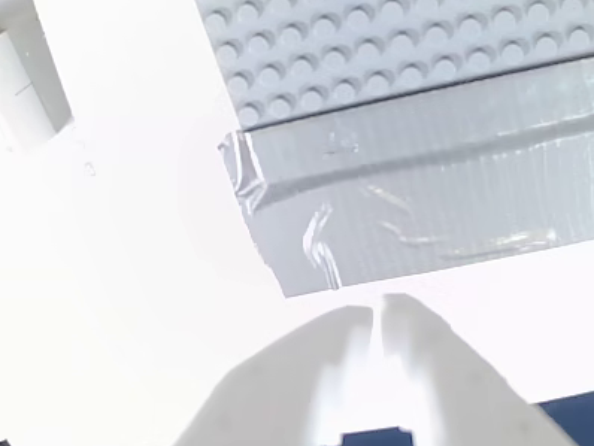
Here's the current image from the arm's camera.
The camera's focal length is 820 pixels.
Q: What's the depth to pixel (393,266)?
A: Estimated at 21.5 cm.
Q: distance pixel (490,146) and pixel (105,401)
A: ~15.4 cm
Q: What's farther from the viewpoint: pixel (105,401) or pixel (432,269)?
A: Pixel (105,401) is further.
Q: Of pixel (593,103) and pixel (375,220), which is a longer way from the camera?
A: The farther one is pixel (375,220).
Q: Depth to pixel (579,281), please.
A: Its depth is about 20.6 cm.
Q: Please tell me the depth of pixel (490,146) as seen from the camera.
A: About 19.3 cm from the camera.
